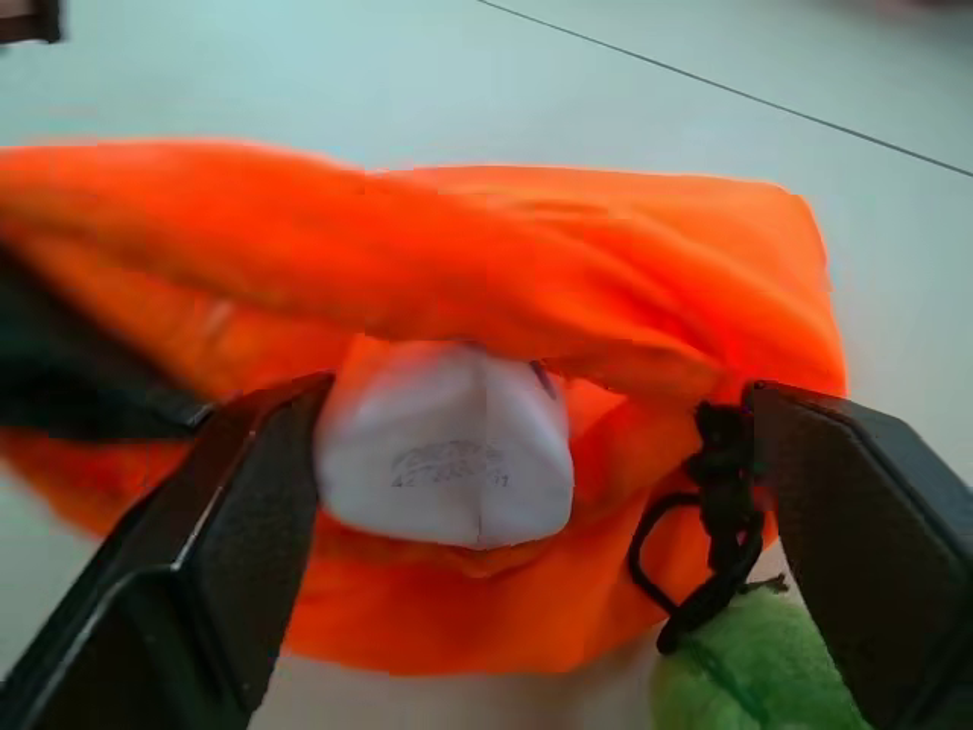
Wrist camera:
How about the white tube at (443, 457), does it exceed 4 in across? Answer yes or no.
no
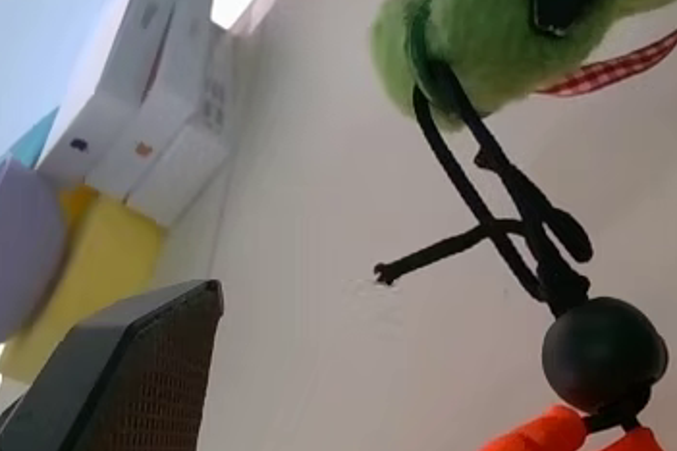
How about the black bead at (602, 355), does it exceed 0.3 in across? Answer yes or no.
yes
